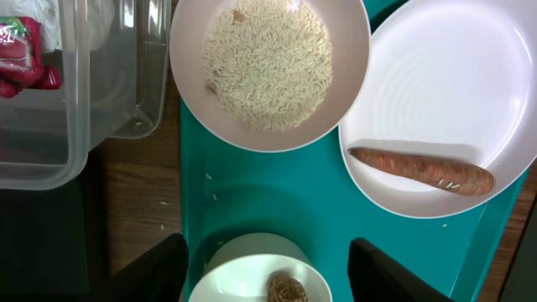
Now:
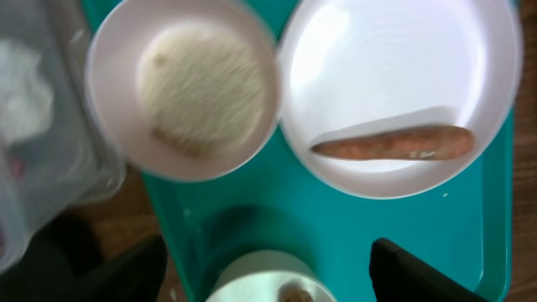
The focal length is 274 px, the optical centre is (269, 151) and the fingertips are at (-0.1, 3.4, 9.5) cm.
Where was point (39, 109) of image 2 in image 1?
[102, 23]
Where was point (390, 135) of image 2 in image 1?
[425, 159]
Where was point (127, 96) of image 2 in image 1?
[198, 42]
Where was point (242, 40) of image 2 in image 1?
[323, 24]
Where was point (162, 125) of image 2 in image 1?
[222, 82]
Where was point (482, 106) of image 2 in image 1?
[506, 155]
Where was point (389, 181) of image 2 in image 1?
[407, 200]
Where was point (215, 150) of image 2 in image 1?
[267, 124]
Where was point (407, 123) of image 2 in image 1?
[441, 152]
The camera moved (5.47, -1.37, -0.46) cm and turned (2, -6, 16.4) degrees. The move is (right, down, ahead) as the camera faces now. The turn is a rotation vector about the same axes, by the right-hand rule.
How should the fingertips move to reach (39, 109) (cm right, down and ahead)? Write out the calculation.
Match in image 1: (102, 23)
Lens distortion: small
Without the rotation = (102, 23) rotated by (-2, 6, -16.4) degrees = (115, 86)
Parallax in x = 115 - 39 = 76 px
Pixels from centre = 115 - 269 = -154 px
Depth = (focal length * move right - pixels from centre * move ahead) / parallax = (274 * 5.47 - (-154) * (-0.46)) / 76 = (1498.78 - 70.84) / 76 = 1427.94 / 76 = 18.8 cm
Right of the camera: about -16.0 cm
Down from the camera: about -3.0 cm
From the fingertips = (right, down, depth) - fingertips = (-16.0, -3.0, 18.8) - (-0.1, 3.4, 9.5) = (-15.9, -6.4, 9.3) cm
Would closing now pinch that exact spot? no
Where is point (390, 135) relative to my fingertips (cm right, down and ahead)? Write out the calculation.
Match in image 1: (425, 159)
Lens distortion: small
Without the rotation = (425, 159) rotated by (-2, 6, -16.4) degrees = (462, 118)
Parallax in x = 462 - 390 = 72 px
Pixels from centre = 462 - 269 = 193 px
Depth = (focal length * move right - pixels from centre * move ahead) / parallax = (274 * 5.47 - 193 * (-0.46)) / 72 = (1498.78 - (-88.78)) / 72 = 1587.56 / 72 = 22.0 cm
Right of the camera = (x - centre x) * depth / focal length = (390 - 269) * 22.0 / 274 = 9.7 cm
Down from the camera = (y - centre y) * depth / focal length = (135 - 151) * 22.0 / 274 = -1.3 cm
From the fingertips = (right, down, depth) - fingertips = (9.7, -1.3, 22.0) - (-0.1, 3.4, 9.5) = (9.8, -4.7, 12.5) cm
Would closing now pinch that exact spot? no
